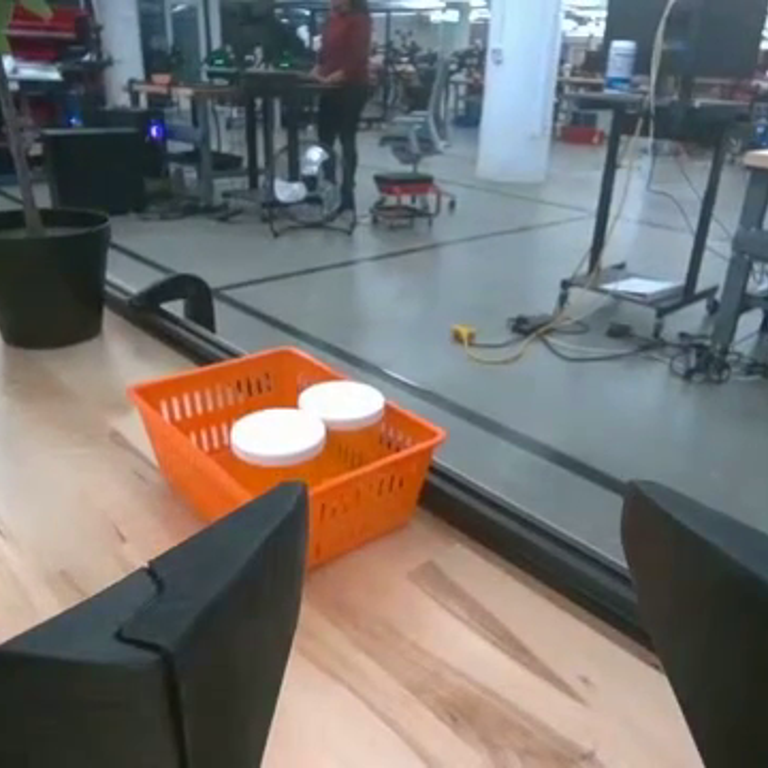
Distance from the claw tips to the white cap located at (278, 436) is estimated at 23.1 centimeters.
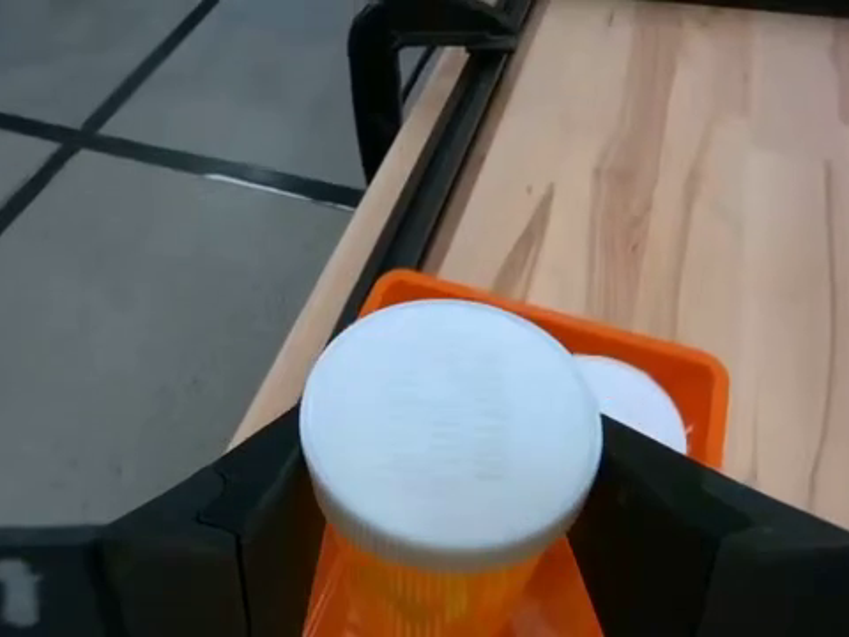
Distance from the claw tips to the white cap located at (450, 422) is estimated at 3.3 centimeters.
